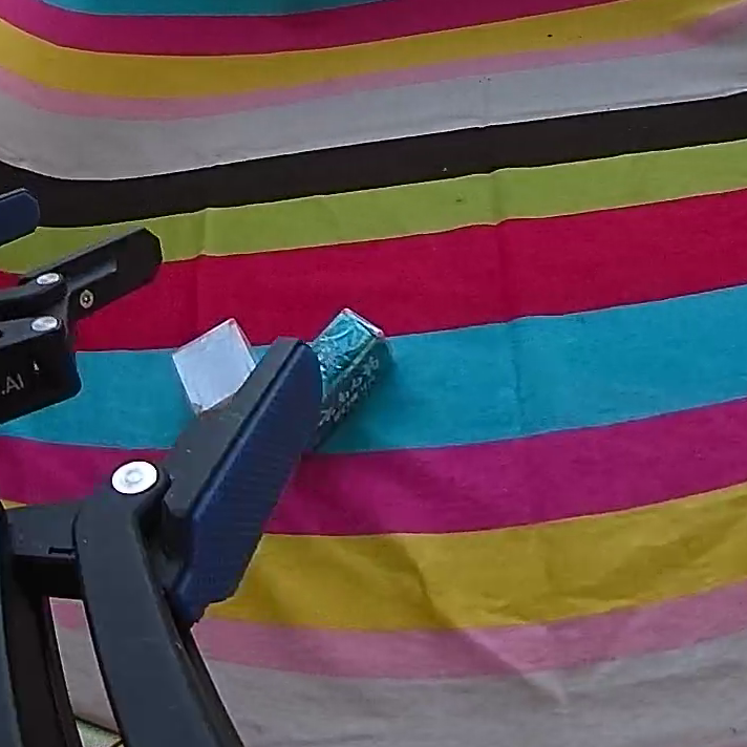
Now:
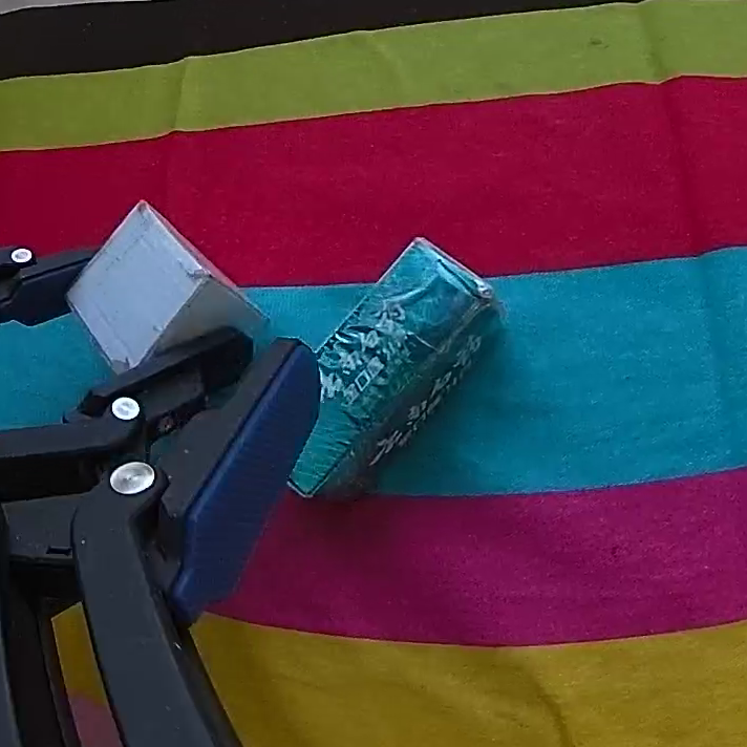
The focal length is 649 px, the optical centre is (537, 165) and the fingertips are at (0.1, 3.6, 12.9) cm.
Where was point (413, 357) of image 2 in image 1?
[341, 366]
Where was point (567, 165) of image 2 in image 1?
[434, 273]
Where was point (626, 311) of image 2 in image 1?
[463, 351]
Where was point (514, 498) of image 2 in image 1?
[395, 452]
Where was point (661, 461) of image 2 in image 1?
[481, 431]
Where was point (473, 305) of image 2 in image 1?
[374, 340]
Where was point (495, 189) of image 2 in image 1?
[393, 288]
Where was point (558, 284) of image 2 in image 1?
[425, 338]
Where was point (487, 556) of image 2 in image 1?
[380, 484]
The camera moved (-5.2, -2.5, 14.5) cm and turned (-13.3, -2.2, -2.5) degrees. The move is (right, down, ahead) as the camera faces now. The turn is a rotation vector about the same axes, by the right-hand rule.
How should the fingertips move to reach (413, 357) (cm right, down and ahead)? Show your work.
Same point in image 1: (341, 366)
Lens distortion: too large to triangulate
Depth by eye ≈ 14.7 cm
Right of the camera ≈ -2.9 cm
Down from the camera ≈ 4.5 cm
Offset = (right, down, depth) − fingertips = (-2.9, 4.5, 14.7) − (0.1, 3.6, 12.9) = (-3.0, 0.9, 1.8) cm
Between the fingers? maybe
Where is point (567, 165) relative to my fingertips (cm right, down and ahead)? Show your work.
Same point in image 1: (434, 273)
Lens distortion: small
Without the rotation = (434, 273) rotated by (13.3, 2.2, 2.5) degrees = (459, 117)
Shift in x = 459 − 567 = -108 px
Pixels from centre = 459 − 537 = -78 px
Depth = (focal length × move right − pixels from centre × move ahead) ÷ shift = (649 × (-5.2) − (-78) × 14.5) ÷ (-108) = (-3374.8 − (-1131)) ÷ (-108) = -2243.8 ÷ (-108) = 20.8 cm
Right of the camera = (x − centre x) × depth ÷ focal length = (567 − 537) × 20.8 ÷ 649 = 1.0 cm
Down from the camera = (y − centre y) × depth ÷ focal length = (165 − 165) × 20.8 ÷ 649 = 0.0 cm
Offset = (right, down, depth) − fingertips = (1.0, 0.0, 20.8) − (0.1, 3.6, 12.9) = (0.9, -3.6, 7.9) cm
Between the fingers? no
